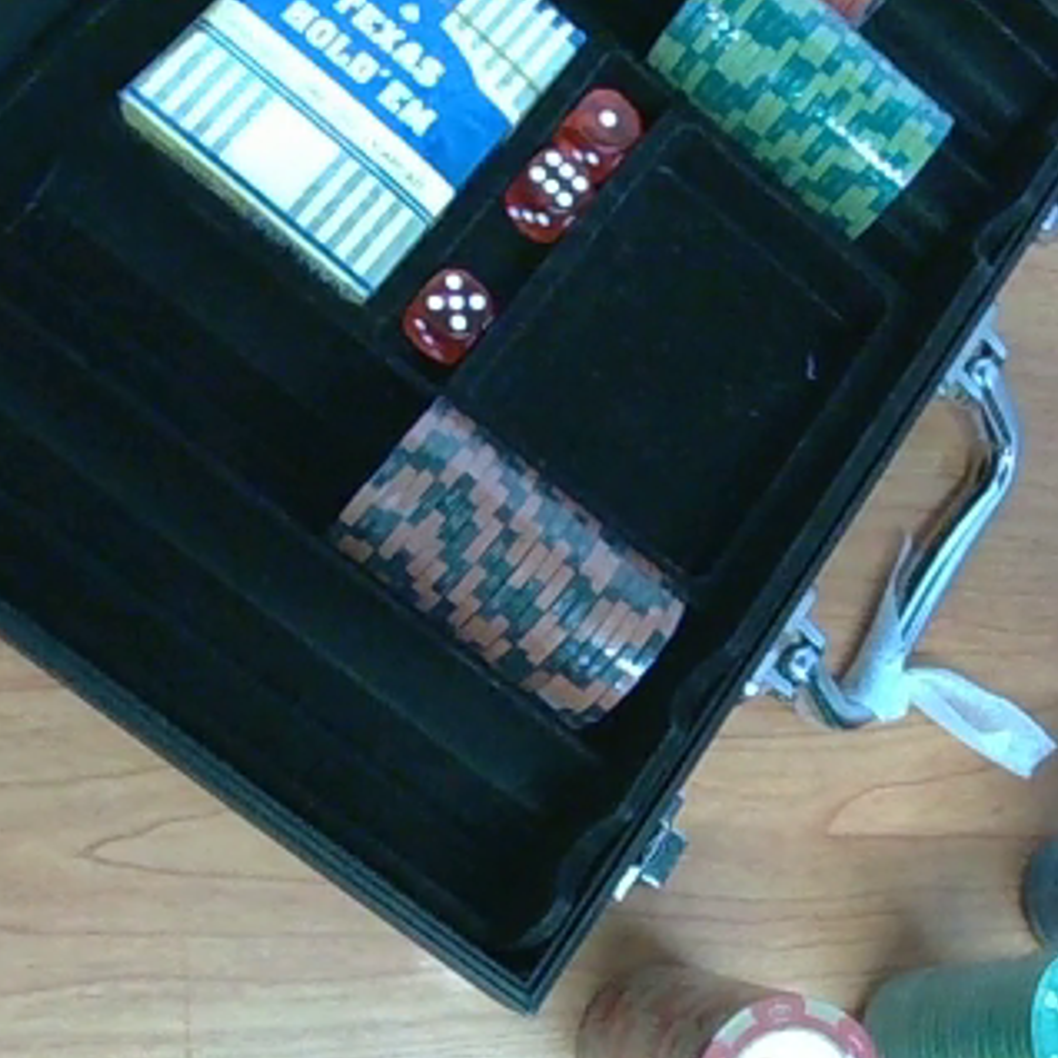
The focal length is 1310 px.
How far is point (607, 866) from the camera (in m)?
0.27
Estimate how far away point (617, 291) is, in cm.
31.9
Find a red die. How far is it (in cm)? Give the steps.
Pixel: (454, 311)
Edge pixels: (418, 348), (481, 284)
Size in the image = √((481 - 418)² + (348 - 284)²) = 90 px
Actual size ≈ 2.0 cm
Distance = focal length × actual size / size in the image = 1310 × 2.0 / 90 = 29.1 cm
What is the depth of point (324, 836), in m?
0.26
